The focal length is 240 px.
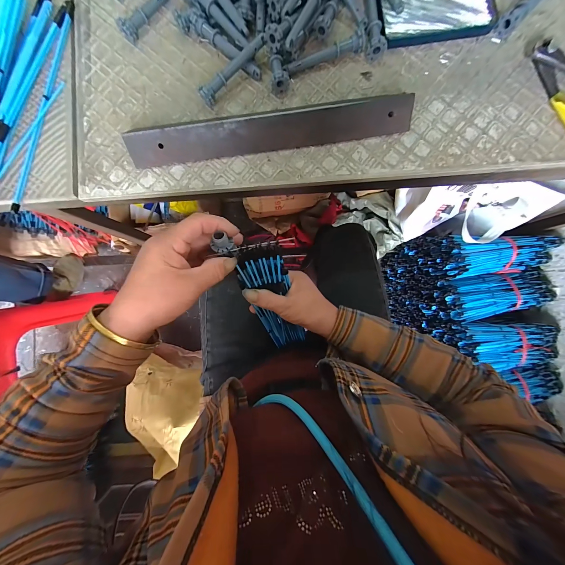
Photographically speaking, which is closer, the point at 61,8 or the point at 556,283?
the point at 61,8

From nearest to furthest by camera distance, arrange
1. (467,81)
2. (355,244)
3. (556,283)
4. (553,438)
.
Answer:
(553,438) → (467,81) → (355,244) → (556,283)

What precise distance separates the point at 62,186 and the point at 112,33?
0.198 m

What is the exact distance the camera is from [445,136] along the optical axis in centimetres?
28.0

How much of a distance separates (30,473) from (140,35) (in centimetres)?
46.3

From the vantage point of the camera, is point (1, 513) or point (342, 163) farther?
point (342, 163)

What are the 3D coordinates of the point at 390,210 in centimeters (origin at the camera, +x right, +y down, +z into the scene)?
(36.5, -24.1, 81.4)

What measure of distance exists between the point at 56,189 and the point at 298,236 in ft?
2.651

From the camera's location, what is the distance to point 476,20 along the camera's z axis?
0.912 ft

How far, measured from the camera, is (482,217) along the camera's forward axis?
663 mm

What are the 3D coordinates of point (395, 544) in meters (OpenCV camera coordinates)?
(0.061, 0.142, 0.131)

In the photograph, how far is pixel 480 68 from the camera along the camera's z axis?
0.924 feet

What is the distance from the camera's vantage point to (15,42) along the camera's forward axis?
0.266 metres

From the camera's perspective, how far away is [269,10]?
10.74 inches

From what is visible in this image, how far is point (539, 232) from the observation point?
697 millimetres

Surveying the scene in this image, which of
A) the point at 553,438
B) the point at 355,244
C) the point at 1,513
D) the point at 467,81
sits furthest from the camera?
the point at 355,244

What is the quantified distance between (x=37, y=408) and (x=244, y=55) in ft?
1.294

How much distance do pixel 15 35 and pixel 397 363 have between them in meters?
0.564

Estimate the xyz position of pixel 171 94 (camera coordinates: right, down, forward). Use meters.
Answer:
(-0.132, -0.224, 0.288)

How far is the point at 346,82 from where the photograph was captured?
285 mm

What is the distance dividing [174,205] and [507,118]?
858 mm

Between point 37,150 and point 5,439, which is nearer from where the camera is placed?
point 5,439

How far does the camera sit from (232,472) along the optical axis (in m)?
0.172
